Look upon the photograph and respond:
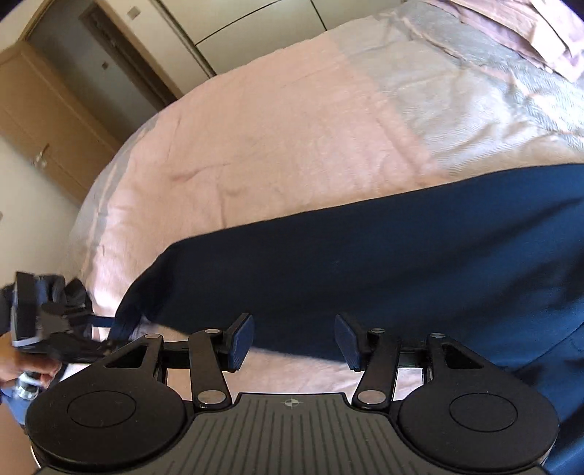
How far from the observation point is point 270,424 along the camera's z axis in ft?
0.160

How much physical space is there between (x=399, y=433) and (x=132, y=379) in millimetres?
66

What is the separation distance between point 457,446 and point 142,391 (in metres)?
0.071

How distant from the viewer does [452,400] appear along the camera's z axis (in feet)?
0.165

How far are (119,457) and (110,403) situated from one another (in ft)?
0.060

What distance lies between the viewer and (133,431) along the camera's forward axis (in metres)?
0.039

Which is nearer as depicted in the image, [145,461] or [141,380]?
[145,461]

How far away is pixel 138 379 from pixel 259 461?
0.131ft

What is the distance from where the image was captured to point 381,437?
0.144ft

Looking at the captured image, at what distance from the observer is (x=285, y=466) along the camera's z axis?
3.8 cm

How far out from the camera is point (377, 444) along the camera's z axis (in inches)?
1.66

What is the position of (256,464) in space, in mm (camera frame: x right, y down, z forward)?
(-7, 38, 38)

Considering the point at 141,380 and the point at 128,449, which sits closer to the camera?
the point at 128,449

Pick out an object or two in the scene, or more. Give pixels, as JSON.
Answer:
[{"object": "pink bedspread", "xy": [256, 146]}]

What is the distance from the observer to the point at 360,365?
88 millimetres

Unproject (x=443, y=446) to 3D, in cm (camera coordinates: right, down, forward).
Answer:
(2.9, 3.8, 3.7)

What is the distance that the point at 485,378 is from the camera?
2.17 inches
